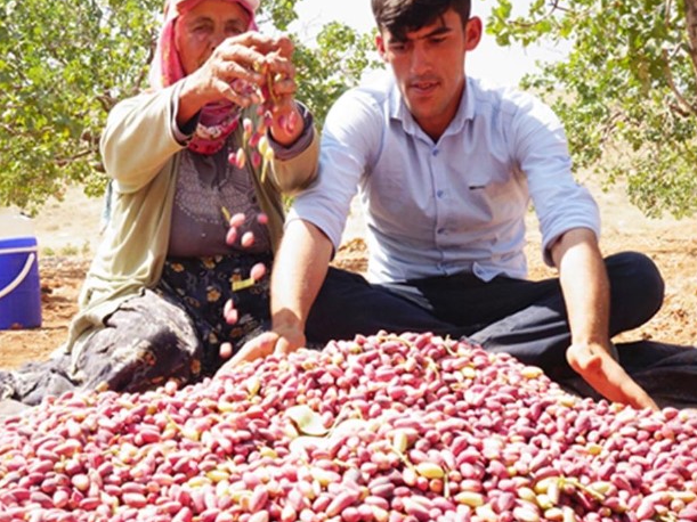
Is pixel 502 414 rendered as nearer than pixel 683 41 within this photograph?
Yes

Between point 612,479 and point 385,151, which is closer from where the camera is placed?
point 612,479

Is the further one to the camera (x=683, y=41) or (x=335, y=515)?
(x=683, y=41)

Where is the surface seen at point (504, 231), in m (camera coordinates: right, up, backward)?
(0.57, 0.11, -3.37)

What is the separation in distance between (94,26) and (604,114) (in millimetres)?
6210

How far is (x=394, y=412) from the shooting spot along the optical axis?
2.12 meters

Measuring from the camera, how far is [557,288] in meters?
3.04

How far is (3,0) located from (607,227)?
15.8 m

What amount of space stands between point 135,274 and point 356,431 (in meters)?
1.40

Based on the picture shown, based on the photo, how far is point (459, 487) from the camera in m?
1.88

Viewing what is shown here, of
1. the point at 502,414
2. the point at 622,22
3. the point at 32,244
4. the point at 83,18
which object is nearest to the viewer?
the point at 502,414

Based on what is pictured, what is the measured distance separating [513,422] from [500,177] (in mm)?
1243

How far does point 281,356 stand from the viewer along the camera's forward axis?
8.37ft

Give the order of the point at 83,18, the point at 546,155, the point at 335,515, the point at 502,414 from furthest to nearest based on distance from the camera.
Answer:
the point at 83,18
the point at 546,155
the point at 502,414
the point at 335,515

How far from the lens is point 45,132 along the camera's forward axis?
339 inches

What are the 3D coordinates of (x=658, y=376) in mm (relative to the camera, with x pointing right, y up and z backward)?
(1030, -385, -3064)

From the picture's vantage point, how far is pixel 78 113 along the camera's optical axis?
9636 mm

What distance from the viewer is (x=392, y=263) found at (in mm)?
3412

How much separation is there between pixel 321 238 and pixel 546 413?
38.5 inches

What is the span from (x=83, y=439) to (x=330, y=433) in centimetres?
58

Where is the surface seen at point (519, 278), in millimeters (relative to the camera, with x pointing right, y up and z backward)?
(620, -64, -3362)

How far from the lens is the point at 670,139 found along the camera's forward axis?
10175 millimetres

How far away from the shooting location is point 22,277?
262 inches
